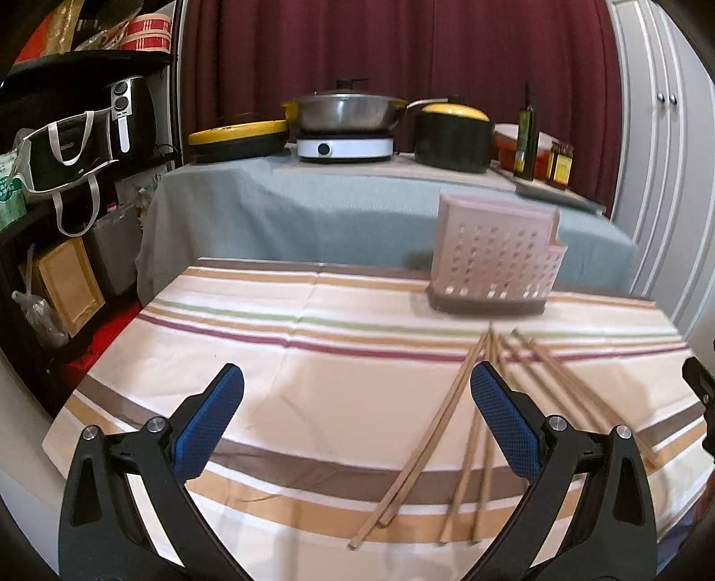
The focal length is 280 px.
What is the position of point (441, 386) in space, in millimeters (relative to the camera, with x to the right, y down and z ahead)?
(83, 97, 252)

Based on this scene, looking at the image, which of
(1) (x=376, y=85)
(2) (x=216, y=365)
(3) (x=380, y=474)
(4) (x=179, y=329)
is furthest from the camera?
(1) (x=376, y=85)

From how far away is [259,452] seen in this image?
0.187 m

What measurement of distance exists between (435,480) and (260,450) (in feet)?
0.472

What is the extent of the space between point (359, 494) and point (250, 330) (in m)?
0.230

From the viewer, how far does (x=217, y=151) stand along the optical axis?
1.835 feet

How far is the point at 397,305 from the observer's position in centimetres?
36.9

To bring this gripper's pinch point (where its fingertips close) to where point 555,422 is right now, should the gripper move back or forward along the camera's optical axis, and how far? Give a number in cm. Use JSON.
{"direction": "back", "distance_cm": 6.9}

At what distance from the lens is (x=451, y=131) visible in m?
0.551

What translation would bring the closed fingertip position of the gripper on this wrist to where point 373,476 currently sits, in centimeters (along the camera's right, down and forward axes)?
(1.2, 10.9, 4.6)

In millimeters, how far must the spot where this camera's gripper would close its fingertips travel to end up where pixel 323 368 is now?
155

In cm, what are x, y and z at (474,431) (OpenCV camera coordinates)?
(10.3, 12.6, 20.4)

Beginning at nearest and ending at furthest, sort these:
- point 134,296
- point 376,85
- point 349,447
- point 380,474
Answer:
point 380,474 → point 349,447 → point 134,296 → point 376,85

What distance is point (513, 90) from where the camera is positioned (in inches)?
27.97

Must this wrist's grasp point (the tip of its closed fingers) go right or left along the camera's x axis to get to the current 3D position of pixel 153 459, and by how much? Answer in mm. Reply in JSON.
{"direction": "left", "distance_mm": 54}

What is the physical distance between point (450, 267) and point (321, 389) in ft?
0.674

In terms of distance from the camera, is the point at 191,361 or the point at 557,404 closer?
the point at 557,404

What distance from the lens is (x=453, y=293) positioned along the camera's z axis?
0.340 meters

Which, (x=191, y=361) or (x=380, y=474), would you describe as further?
(x=191, y=361)

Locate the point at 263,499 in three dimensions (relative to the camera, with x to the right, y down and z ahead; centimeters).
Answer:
(-7.1, 15.8, 15.2)

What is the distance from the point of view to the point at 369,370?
27.3 centimetres

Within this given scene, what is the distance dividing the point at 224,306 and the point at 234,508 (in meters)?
0.275

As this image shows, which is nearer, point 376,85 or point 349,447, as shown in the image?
point 349,447

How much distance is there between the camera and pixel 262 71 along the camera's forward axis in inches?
30.78

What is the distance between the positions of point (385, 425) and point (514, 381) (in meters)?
0.149

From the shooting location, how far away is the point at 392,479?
0.173 metres

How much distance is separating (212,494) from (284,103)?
726 mm
